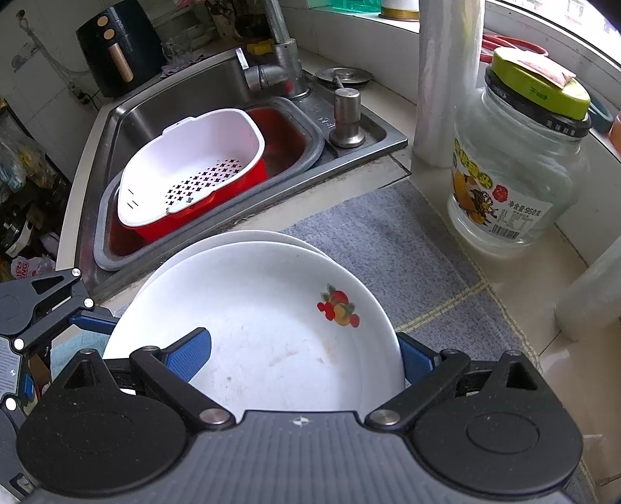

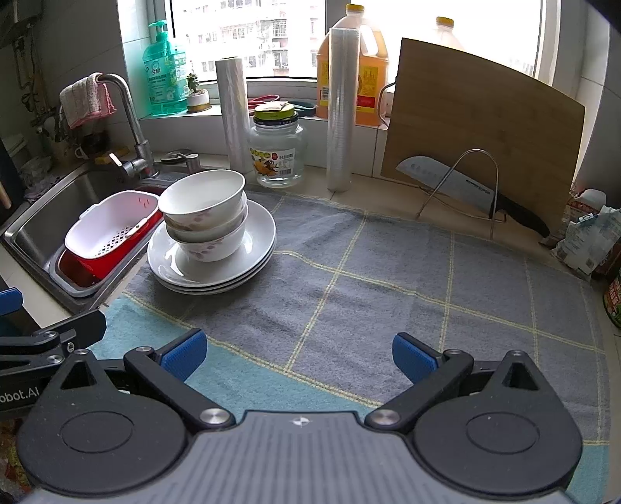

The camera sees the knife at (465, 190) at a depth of 412 mm.
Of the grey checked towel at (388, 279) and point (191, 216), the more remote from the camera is the grey checked towel at (388, 279).
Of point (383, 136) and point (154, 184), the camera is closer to point (383, 136).
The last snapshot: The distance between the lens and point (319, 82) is 490 mm.
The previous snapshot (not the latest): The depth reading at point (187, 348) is 117 mm.
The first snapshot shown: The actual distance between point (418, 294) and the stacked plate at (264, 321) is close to 113 mm.
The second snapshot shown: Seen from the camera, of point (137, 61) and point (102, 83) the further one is point (137, 61).
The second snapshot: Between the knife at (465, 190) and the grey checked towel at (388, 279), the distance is 213 mm.
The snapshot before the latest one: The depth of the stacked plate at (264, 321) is 166 mm.
